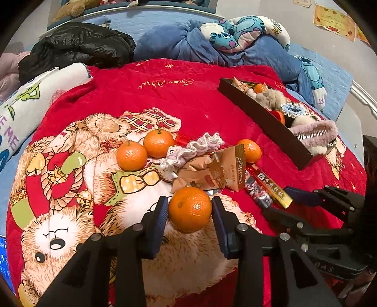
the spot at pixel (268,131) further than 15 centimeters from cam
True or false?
true

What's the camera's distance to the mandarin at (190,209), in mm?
106 millimeters

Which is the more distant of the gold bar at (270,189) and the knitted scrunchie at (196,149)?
the gold bar

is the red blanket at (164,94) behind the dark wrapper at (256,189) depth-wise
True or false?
true

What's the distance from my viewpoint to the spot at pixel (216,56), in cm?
58.2 centimeters

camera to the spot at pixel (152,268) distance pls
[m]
0.093 meters

